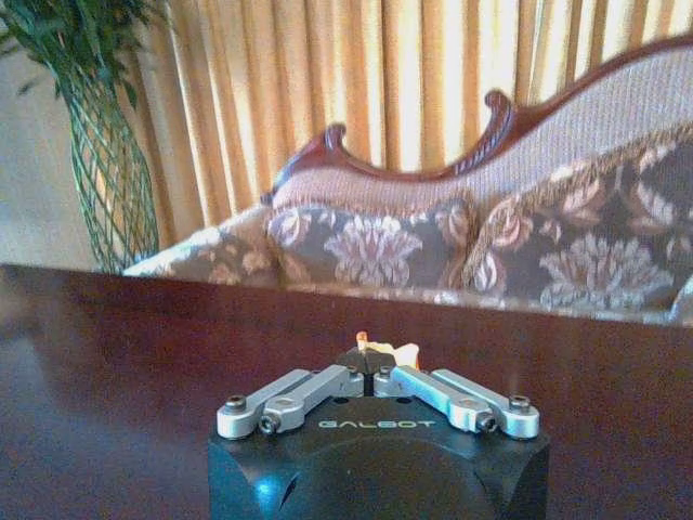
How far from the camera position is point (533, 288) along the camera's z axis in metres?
1.17

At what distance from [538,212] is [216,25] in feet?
6.02

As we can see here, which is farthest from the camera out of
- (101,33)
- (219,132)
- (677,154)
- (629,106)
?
(219,132)

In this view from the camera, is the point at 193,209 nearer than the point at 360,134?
No

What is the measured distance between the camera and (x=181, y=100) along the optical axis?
2.31 metres

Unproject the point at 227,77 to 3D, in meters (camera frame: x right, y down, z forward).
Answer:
(-0.593, -0.965, 2.189)

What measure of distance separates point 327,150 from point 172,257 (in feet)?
2.33

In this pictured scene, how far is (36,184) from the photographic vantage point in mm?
2325

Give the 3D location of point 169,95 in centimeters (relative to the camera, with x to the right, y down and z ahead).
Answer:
(-95.5, -92.6, 232.7)

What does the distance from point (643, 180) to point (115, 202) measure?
2023mm

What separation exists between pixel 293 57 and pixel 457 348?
6.679ft

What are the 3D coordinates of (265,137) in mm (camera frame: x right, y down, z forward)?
(-408, -675, 2263)

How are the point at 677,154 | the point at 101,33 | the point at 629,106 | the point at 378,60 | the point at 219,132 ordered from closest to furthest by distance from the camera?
the point at 677,154 → the point at 629,106 → the point at 101,33 → the point at 378,60 → the point at 219,132

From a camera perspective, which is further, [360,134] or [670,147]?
[360,134]

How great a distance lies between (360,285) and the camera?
1387 millimetres

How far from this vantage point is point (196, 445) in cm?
25.8

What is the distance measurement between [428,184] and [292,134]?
981mm

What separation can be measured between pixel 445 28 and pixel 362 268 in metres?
1.15

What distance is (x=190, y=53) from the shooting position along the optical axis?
2210 millimetres

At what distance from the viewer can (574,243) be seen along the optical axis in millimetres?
1128

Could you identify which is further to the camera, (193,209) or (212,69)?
(193,209)

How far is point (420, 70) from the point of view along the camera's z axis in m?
1.87

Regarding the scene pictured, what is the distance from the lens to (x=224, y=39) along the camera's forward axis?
2.12m
